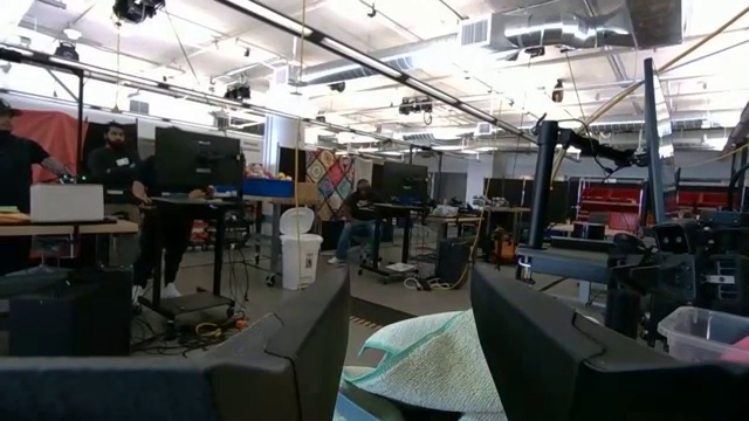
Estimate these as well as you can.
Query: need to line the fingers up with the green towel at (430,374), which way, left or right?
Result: It's right for the green towel at (430,374).
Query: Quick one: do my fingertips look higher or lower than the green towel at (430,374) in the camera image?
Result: In the camera image, the fingertips appear higher than the green towel at (430,374).
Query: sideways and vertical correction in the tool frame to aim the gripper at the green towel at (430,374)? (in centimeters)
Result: Go 3.0 cm to the right and 16.3 cm down.
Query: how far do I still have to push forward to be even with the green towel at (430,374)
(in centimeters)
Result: 13.8 cm along the approach axis.
